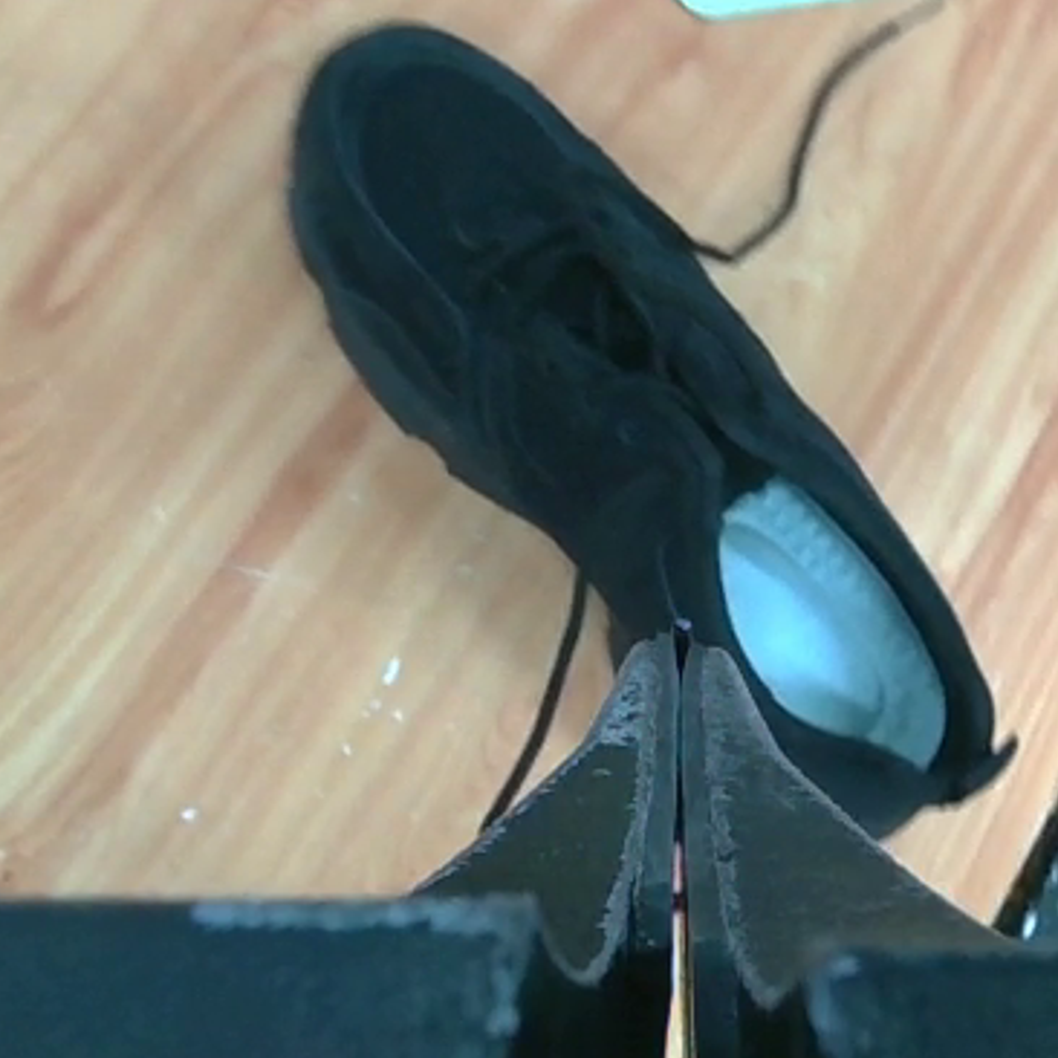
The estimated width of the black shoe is 0.076 m.
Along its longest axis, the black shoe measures 0.262 m.
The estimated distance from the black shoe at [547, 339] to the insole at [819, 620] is 0.104 m.
